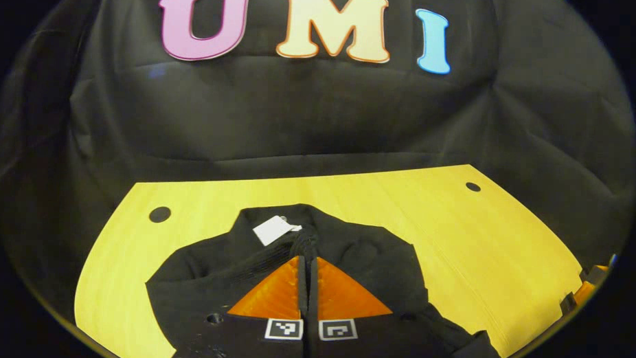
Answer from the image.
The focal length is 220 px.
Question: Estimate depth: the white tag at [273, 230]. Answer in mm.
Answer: 351

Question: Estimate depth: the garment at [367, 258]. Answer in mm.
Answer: 296

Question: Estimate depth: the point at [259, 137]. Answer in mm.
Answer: 620

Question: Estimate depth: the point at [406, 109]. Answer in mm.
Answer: 645

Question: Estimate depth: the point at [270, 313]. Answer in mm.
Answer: 77

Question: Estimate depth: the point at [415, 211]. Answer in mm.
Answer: 428

